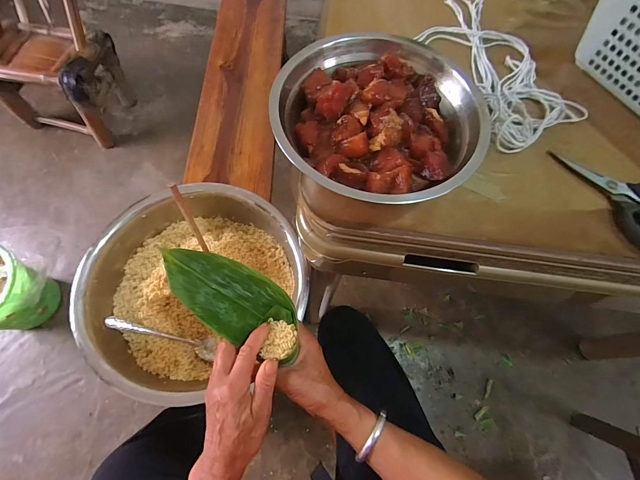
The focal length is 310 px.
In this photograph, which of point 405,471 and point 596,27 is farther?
point 596,27

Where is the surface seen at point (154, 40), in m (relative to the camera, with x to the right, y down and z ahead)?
(-0.806, -0.975, 1.529)

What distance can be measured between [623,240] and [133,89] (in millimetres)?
1704

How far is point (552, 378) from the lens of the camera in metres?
0.99

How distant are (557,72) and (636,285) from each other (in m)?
0.33

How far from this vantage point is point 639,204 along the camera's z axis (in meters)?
0.34

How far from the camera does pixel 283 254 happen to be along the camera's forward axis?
55.3 centimetres

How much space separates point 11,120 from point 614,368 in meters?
2.41

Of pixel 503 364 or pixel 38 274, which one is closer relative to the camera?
pixel 38 274

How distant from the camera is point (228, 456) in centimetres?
31.0

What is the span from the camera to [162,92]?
1410mm

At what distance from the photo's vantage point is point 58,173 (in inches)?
48.07

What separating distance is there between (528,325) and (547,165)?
0.85 m

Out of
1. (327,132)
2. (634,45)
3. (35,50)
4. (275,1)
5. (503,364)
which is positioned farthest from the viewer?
(35,50)

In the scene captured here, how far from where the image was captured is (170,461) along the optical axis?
531 millimetres

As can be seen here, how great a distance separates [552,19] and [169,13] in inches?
71.55

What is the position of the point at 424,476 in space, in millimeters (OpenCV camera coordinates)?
(108, 243, 320)

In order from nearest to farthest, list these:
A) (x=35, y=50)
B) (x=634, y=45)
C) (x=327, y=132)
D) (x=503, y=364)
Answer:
1. (x=327, y=132)
2. (x=634, y=45)
3. (x=503, y=364)
4. (x=35, y=50)

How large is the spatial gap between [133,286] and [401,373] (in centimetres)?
46.7

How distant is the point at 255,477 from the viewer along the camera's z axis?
0.87 meters

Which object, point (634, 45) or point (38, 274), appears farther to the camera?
point (38, 274)

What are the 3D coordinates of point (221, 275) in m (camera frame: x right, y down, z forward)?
(-0.115, 0.041, 0.371)

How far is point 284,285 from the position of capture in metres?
0.55
